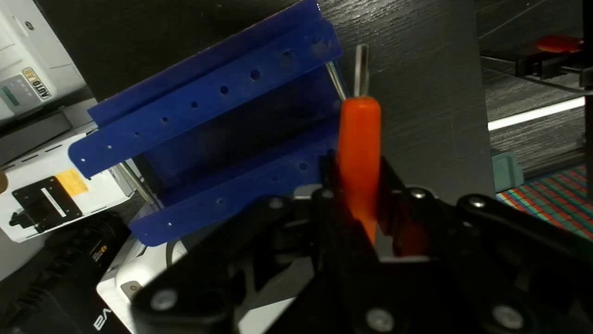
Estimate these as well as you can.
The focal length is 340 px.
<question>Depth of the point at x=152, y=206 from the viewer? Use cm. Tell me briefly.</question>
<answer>Seen from the camera, the point at x=152, y=206 lies at a depth of 29.5 cm.</answer>
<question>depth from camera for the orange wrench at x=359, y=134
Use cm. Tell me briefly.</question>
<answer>Measured from the camera, the orange wrench at x=359, y=134 is 14.6 cm away.</answer>
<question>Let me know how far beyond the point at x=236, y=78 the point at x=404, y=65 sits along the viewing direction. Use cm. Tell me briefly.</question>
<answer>Relative to the point at x=236, y=78, the point at x=404, y=65 is further back by 7.9 cm.</answer>
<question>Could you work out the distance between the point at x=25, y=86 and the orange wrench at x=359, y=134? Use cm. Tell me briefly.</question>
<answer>The straight-line distance between the point at x=25, y=86 and the orange wrench at x=359, y=134 is 133.1 cm.</answer>
